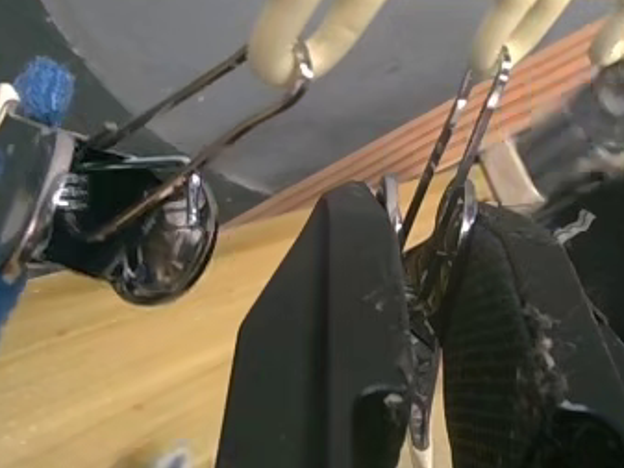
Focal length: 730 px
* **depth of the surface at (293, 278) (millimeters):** 77
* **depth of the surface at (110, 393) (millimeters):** 333
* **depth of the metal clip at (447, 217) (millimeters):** 89
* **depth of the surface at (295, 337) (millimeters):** 69
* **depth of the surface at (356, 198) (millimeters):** 87
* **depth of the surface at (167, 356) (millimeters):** 359
